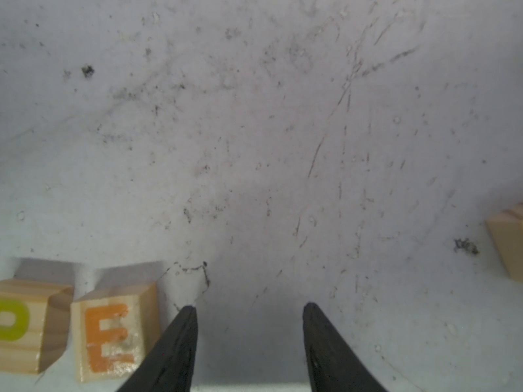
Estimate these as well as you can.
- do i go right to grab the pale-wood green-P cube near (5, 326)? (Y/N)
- N.
